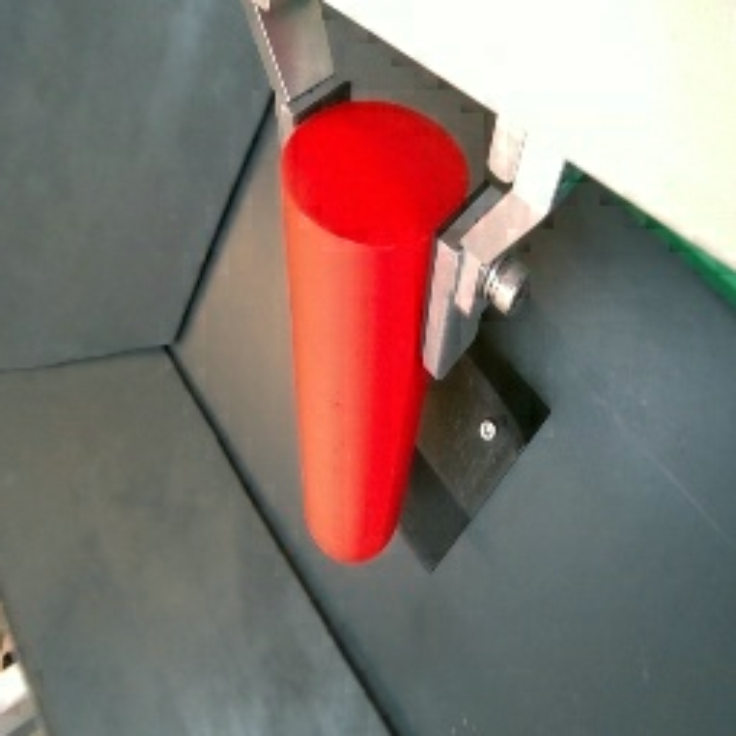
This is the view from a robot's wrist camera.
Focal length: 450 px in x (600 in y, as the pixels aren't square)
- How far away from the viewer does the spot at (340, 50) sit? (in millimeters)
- 342 mm
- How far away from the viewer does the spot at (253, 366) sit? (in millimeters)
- 411 mm
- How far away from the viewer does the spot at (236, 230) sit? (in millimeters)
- 409 mm
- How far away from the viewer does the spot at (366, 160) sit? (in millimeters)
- 121 mm
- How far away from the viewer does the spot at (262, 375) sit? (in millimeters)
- 406 mm
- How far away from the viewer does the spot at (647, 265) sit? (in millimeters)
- 255 mm
